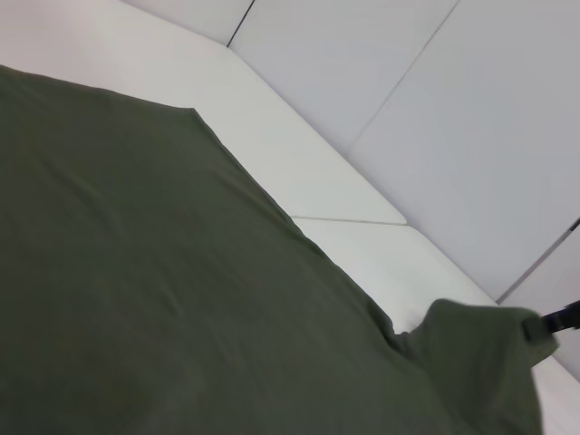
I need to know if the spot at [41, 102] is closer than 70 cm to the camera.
yes
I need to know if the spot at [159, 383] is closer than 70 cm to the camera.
yes
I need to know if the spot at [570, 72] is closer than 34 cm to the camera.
no
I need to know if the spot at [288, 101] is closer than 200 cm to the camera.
yes
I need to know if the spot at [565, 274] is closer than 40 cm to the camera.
no
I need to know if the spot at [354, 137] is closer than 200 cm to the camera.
yes
